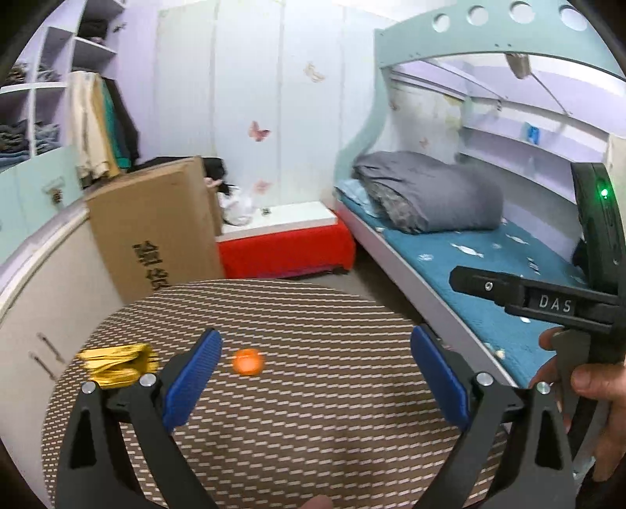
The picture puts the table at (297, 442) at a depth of 6.8 inches.
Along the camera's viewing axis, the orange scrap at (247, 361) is 9.3 inches out.
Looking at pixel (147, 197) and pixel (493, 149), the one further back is pixel (493, 149).
